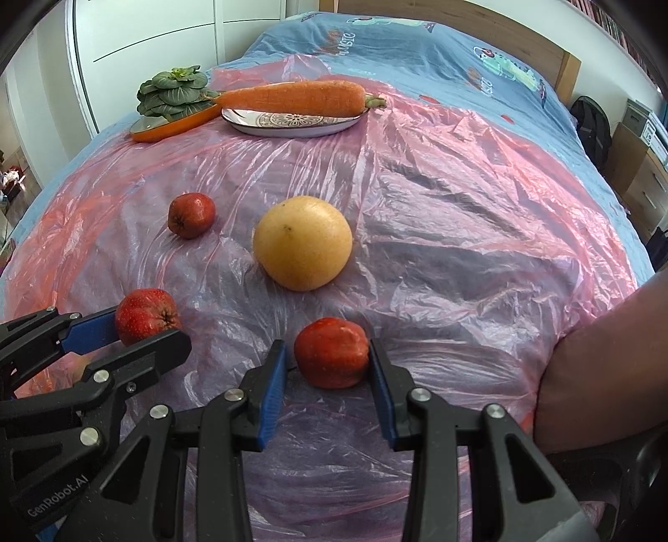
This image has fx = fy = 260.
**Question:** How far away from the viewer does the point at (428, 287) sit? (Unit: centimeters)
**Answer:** 13.8 centimeters

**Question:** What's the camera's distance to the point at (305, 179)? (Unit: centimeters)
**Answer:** 18.7 centimeters

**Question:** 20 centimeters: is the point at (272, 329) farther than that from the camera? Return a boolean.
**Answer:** false

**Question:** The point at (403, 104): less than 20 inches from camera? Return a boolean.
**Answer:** true

